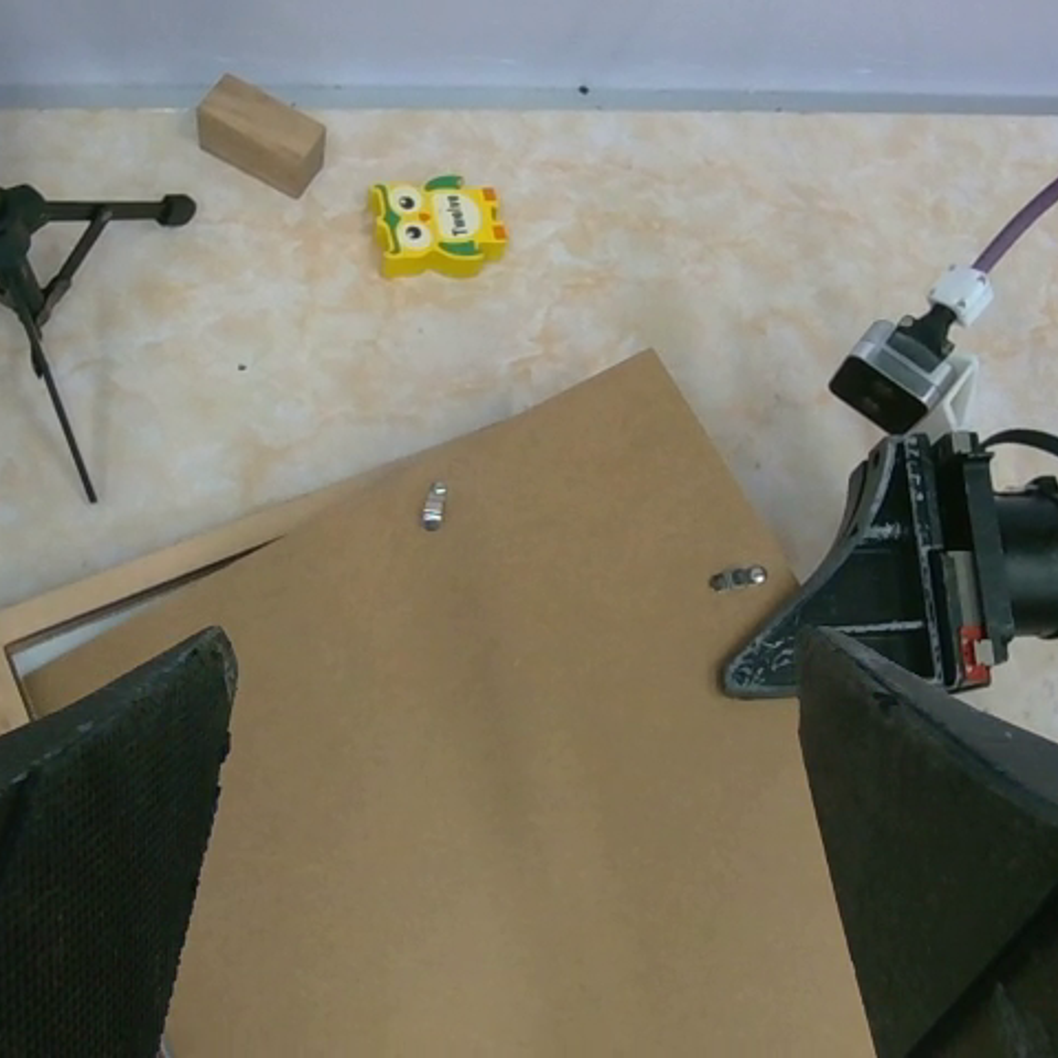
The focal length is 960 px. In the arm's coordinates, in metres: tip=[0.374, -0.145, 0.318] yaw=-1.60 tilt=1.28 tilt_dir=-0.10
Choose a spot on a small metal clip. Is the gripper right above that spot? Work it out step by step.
Small metal clip: at (439, 490)
Spot straight below the gripper: (371, 820)
Error right in the image ≈ 0.019 m
Error up in the image ≈ 0.133 m
Image right, in the arm's axes = (cos(yaw), sin(yaw)) = (cos(-1.60), sin(-1.60)) = (-0.029, -1.000)
Image up, in the arm's axes = (-sin(yaw), cos(yaw)) = (1.000, -0.029)
Move = error right · image right + error up · image up = 0.019 · (-0.029, -1.000) + 0.133 · (1.000, -0.029) = (0.132, -0.023) m
Target = tip + move = (0.374, -0.145) + (0.132, -0.023) = (0.506, -0.168) m
Distance to move = √(0.132² + (-0.023)²) = 0.134 m
Lined up (within 0.02 m)? 0.134 ≥ 0.02, so no
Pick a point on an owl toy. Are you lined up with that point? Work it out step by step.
Owl toy: at (439, 225)
Spot straight below the gripper: (371, 820)
Error right in the image ≈ 0.020 m
Error up in the image ≈ 0.308 m
Image right, in the arm's axes = (cos(yaw), sin(yaw)) = (cos(-1.60), sin(-1.60)) = (-0.029, -1.000)
Image up, in the arm's axes = (-sin(yaw), cos(yaw)) = (1.000, -0.029)
Move = error right · image right + error up · image up = 0.020 · (-0.029, -1.000) + 0.308 · (1.000, -0.029) = (0.307, -0.029) m
Target = tip + move = (0.374, -0.145) + (0.307, -0.029) = (0.681, -0.174) m
Distance to move = √(0.307² + (-0.029)²) = 0.308 m
Lined up (within 0.02 m)? 0.308 ≥ 0.02, so no
